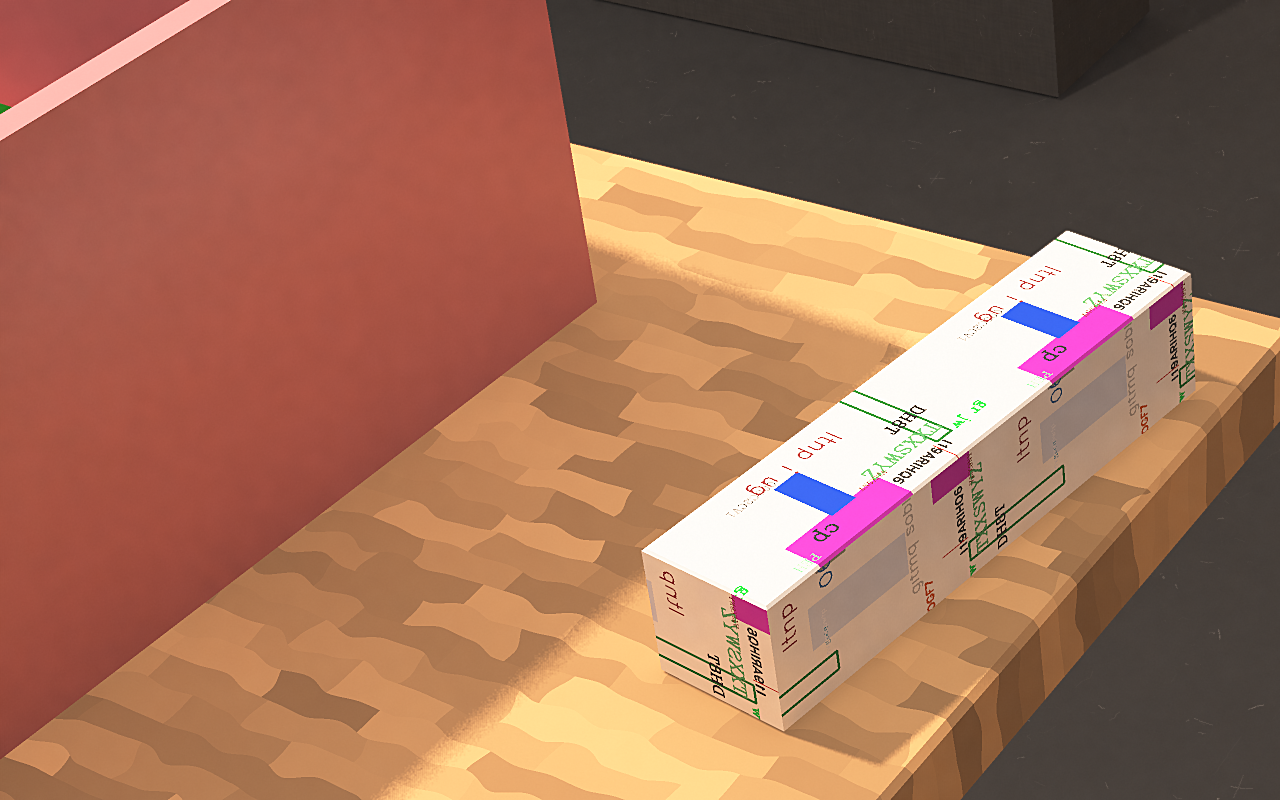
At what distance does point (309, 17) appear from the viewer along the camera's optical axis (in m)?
0.871

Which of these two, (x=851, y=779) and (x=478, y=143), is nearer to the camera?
(x=851, y=779)

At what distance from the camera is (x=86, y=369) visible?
0.843 meters

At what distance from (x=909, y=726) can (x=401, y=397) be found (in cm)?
21.4

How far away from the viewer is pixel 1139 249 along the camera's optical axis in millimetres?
2251

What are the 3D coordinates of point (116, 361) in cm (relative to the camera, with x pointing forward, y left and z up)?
(85.1, 14.5, 1.1)

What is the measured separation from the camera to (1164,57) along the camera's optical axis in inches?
97.53

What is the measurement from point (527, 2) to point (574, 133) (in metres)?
1.566

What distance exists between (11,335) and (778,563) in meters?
0.213

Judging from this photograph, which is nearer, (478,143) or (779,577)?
(779,577)

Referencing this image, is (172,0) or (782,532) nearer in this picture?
(782,532)

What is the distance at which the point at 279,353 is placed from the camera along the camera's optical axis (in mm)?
901

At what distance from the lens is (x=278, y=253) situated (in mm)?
888

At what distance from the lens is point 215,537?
0.901 meters

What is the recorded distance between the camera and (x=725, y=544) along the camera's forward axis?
823 mm

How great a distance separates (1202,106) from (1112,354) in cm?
156.7

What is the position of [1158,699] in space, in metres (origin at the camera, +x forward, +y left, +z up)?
(1.844, -0.311, -0.179)

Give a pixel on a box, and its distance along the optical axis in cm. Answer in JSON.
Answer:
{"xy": [919, 477], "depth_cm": 83.6}
